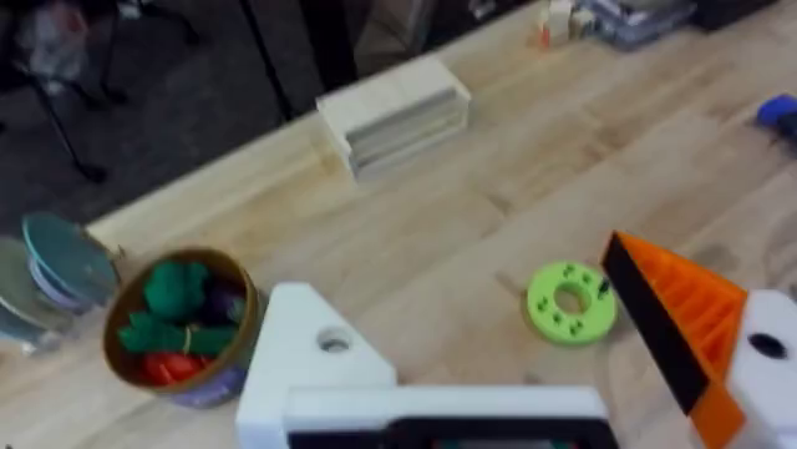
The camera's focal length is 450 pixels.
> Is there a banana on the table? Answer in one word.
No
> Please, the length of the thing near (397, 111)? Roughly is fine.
19 centimeters.
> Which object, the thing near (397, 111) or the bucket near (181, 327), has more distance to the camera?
The thing near (397, 111).
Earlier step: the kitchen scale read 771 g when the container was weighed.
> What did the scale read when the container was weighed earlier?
771 g
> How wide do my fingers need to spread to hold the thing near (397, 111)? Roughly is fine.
12 centimeters.
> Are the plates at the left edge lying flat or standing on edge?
Standing on edge
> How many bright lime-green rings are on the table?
There is one lime-green ring.
